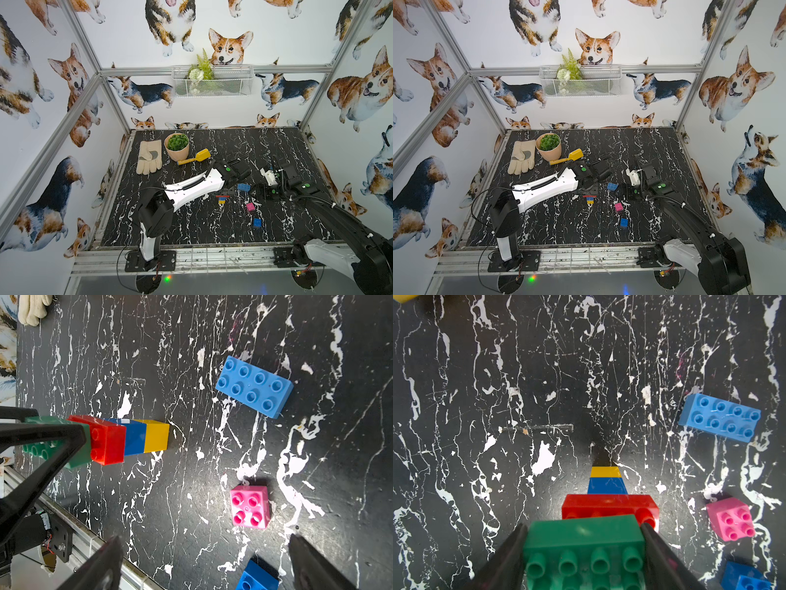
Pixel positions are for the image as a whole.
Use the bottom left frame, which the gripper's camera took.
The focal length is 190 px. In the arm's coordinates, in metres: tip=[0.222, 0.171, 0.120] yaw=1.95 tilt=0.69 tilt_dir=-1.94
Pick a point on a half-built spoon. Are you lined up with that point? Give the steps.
Half-built spoon: pixel (124, 439)
Going straight down, the gripper lands at: (261, 495)
Gap right in the image ~ -0.106 m
Gap up in the image ~ 0.044 m
Image right, in the arm's axes = (cos(yaw), sin(yaw)) = (cos(1.95), sin(1.95)) = (-0.370, 0.929)
Image up, in the arm's axes = (-sin(yaw), cos(yaw)) = (-0.929, -0.370)
Move = gap right * image right + gap up * image up = -0.106 * (-0.370, 0.929) + 0.044 * (-0.929, -0.370) = (-0.002, -0.115) m
Target = tip + move = (0.222, 0.171) + (-0.002, -0.115) = (0.220, 0.056) m
Length of the move = sqrt((-0.002)**2 + (-0.115)**2) = 0.115 m
Lined up (within 0.02 m)? 0.115 >= 0.02, so no
